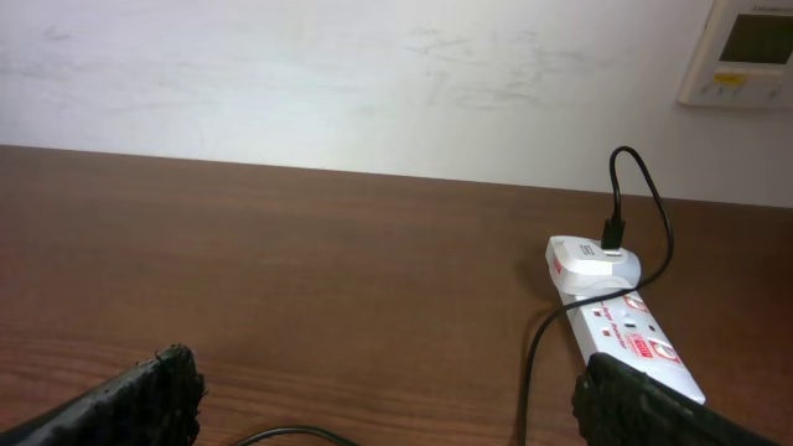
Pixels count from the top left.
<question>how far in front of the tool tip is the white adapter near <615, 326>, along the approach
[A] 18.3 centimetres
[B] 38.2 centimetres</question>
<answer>A</answer>
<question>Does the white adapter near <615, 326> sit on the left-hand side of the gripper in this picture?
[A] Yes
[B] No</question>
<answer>B</answer>
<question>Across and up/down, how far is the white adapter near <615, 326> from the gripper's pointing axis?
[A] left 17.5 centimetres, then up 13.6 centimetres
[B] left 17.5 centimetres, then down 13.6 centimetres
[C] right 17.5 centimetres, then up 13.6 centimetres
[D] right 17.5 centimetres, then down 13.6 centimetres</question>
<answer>D</answer>
